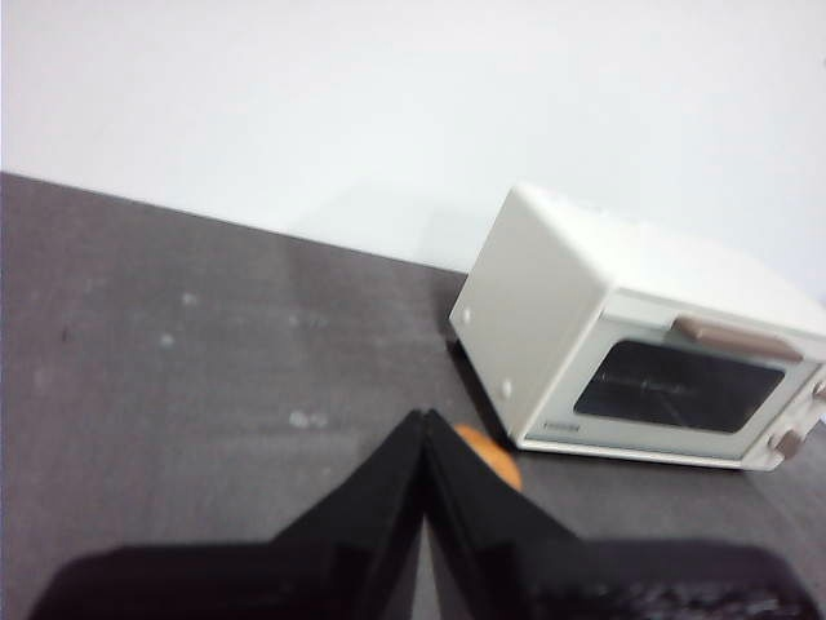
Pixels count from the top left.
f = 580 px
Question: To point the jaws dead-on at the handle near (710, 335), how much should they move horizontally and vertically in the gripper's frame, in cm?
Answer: right: 23.4, then down: 11.6

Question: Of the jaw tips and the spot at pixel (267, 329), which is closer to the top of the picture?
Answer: the spot at pixel (267, 329)

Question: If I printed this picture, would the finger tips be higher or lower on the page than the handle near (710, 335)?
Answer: lower

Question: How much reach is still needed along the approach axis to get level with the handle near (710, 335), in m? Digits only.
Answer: 0.339

